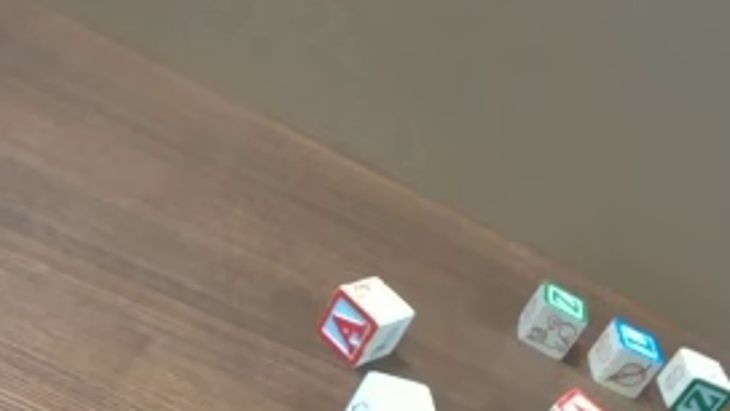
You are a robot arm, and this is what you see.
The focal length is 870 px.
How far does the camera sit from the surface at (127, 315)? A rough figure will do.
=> Approximately 38 cm.
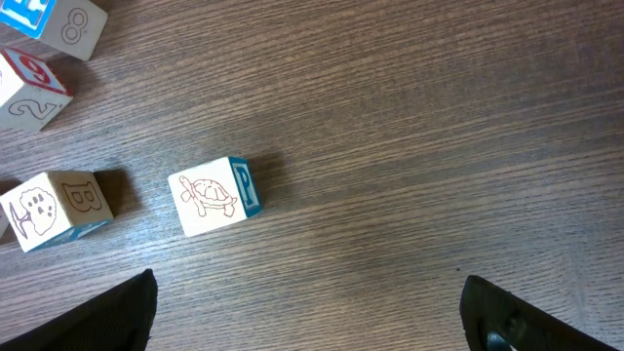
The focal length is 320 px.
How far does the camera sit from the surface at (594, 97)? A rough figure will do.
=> Approximately 16 cm.
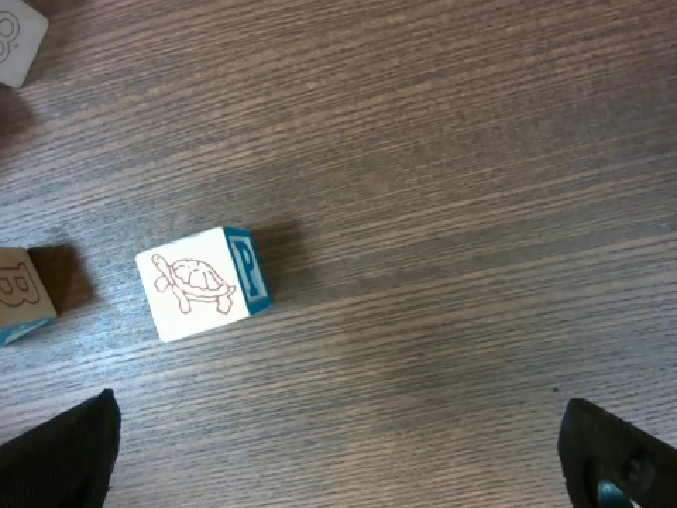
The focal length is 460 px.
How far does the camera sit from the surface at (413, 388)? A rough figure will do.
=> Approximately 17 cm.
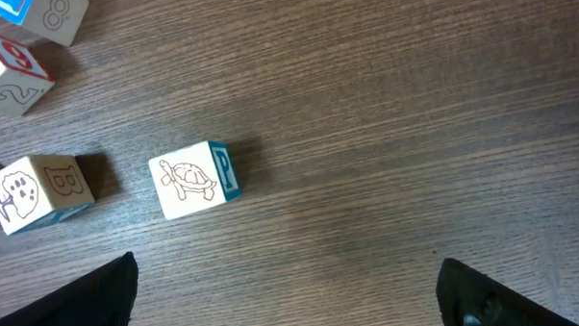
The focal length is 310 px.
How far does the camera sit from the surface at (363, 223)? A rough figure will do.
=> Approximately 17 cm.
